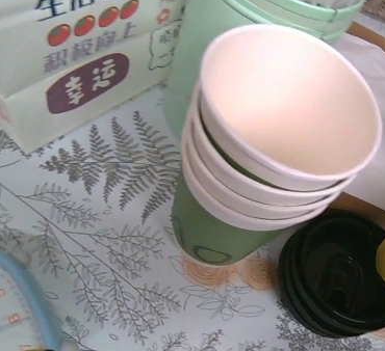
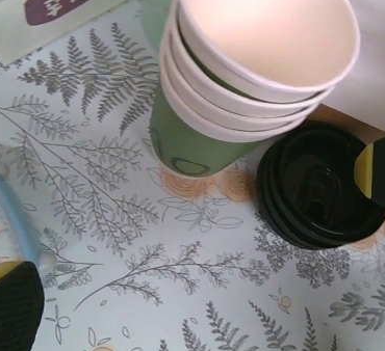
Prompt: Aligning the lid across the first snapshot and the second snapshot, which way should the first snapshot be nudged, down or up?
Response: Up

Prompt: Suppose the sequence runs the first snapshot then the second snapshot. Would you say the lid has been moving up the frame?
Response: Yes

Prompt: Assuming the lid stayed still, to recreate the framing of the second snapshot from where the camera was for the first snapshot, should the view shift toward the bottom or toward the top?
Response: Toward the bottom

